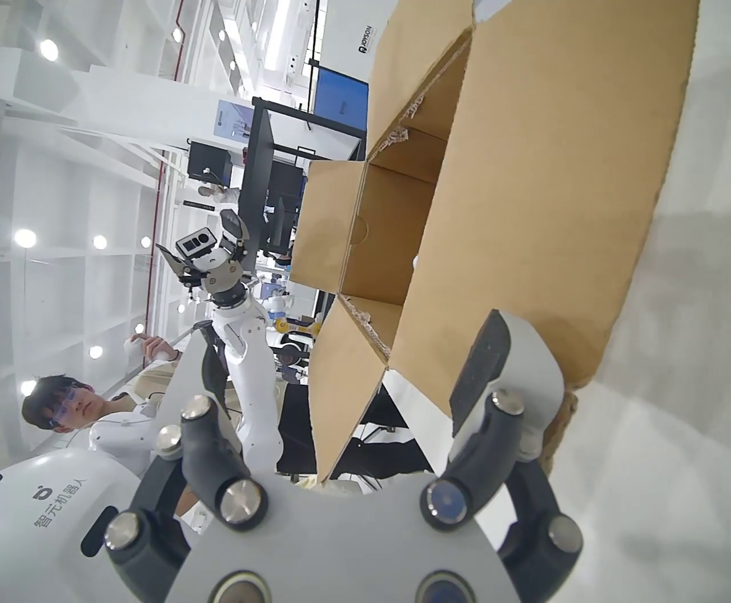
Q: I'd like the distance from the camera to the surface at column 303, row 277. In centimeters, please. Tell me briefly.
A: Approximately 54.2 centimetres.
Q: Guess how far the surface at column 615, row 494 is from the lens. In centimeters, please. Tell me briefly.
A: Somewhere near 17.7 centimetres.
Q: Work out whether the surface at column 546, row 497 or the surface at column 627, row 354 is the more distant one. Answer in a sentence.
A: The farther one is the surface at column 627, row 354.
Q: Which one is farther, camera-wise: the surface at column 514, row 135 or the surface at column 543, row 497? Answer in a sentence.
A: The surface at column 514, row 135 is more distant.
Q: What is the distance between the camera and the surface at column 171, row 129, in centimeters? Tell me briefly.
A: Maybe 275.7 centimetres.
